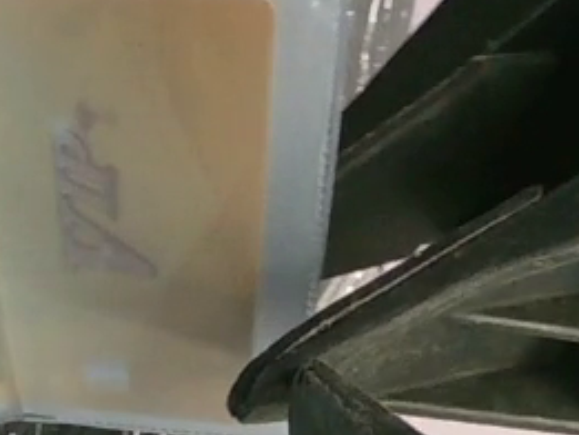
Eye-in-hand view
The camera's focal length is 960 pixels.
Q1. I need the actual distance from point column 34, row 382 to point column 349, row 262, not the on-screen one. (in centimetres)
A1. As the crow flies, point column 34, row 382 to point column 349, row 262 is 6.4 centimetres.

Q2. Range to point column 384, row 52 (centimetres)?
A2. Point column 384, row 52 appears at a camera distance of 54.9 centimetres.

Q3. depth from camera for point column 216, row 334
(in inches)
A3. The range from the camera to point column 216, row 334 is 6.3 inches.

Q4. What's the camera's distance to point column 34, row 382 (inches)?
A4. In camera coordinates, point column 34, row 382 has a depth of 6.6 inches.

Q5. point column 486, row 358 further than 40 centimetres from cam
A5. no

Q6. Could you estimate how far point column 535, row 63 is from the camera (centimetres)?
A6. In camera coordinates, point column 535, row 63 has a depth of 17.7 centimetres.

